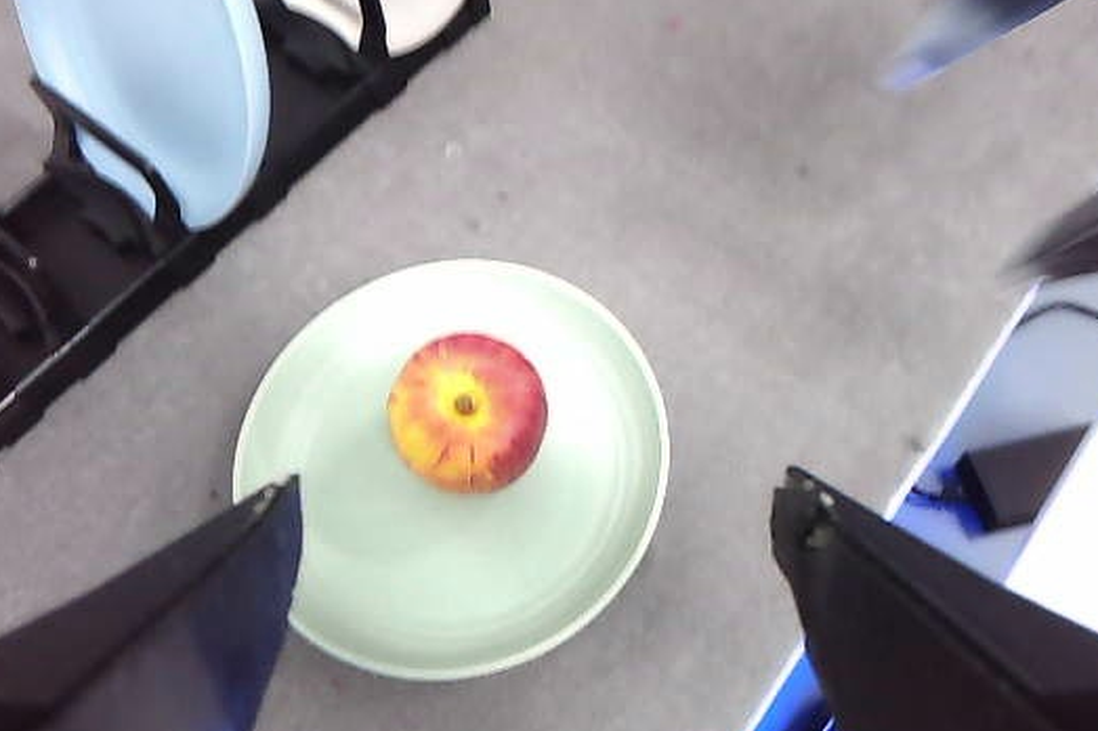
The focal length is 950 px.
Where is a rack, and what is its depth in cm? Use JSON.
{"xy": [45, 255], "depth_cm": 53.5}
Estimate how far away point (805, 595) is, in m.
0.121
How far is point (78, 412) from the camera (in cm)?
49.7
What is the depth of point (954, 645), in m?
0.088
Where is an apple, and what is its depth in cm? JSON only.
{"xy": [467, 410], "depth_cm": 40.6}
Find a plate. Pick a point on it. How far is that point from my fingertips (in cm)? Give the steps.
Where the fingertips would meet: pixel (539, 503), depth ~ 13.3 cm
Plate: pixel (381, 585), depth ~ 43.3 cm
Ahead = object depth - fingertip depth = 43.3 - 13.3 = 30.0 cm
Right of the fingertips ~ -7.2 cm
Down from the fingertips ~ 9.8 cm
Straight-line distance = sqrt(ahead**2 + right**2 + down**2) = sqrt(30.0**2 + (-7.2)**2 + 9.8**2) = 32.4 cm
